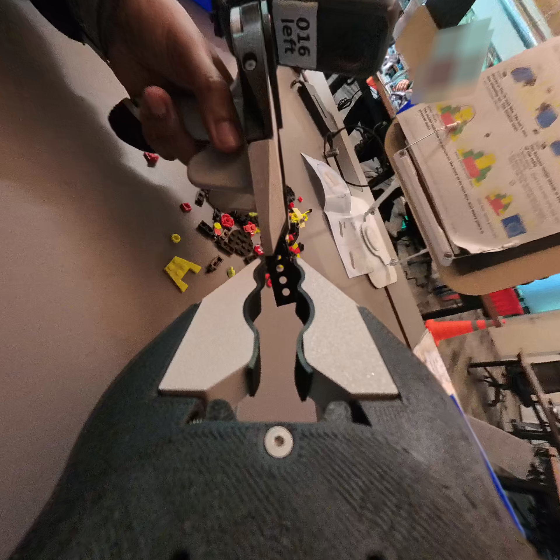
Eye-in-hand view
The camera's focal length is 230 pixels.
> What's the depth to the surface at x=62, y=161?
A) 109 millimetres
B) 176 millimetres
B) 176 millimetres
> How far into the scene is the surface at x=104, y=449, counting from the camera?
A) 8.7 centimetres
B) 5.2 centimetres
B) 5.2 centimetres
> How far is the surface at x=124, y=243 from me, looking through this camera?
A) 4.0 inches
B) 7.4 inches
B) 7.4 inches
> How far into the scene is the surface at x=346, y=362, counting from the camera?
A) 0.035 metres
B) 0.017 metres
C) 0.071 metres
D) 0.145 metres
C) 0.071 metres
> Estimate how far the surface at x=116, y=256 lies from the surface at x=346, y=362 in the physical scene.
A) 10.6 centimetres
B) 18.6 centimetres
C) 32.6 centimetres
B) 18.6 centimetres
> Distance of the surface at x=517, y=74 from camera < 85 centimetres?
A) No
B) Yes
B) Yes
